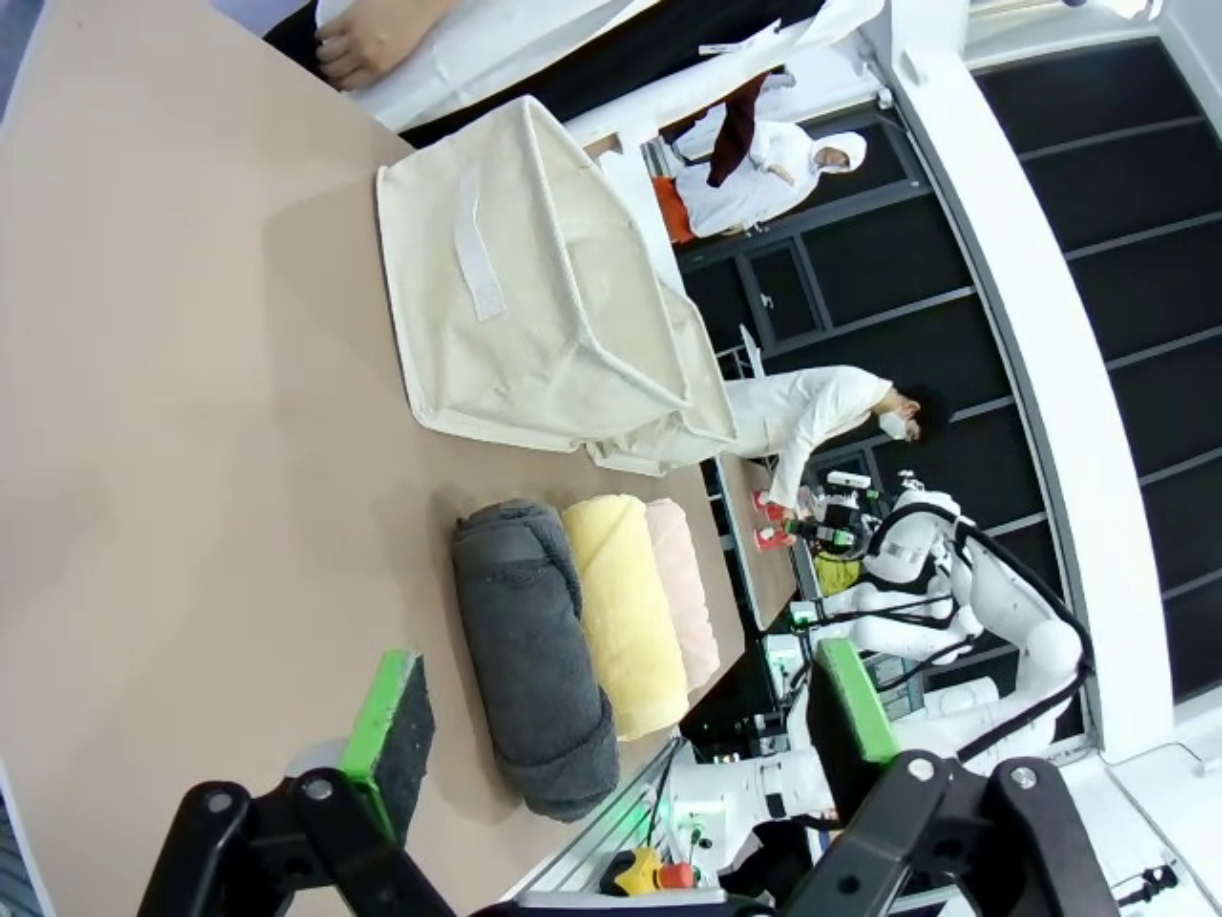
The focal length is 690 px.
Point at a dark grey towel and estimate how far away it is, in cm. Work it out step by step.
Position in the image: (535, 652)
Edge pixels: (477, 677), (588, 649)
Span in the image = sqrt((588 - 477)**2 + (677 - 649)**2) = 114 px
True span ~ 7.4 cm
Distance from the camera = focal length * true span / span in the image = 690 * 7.4 / 114 = 44.8 cm
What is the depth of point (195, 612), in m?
0.253
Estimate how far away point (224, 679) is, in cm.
25.6
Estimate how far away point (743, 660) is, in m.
2.082
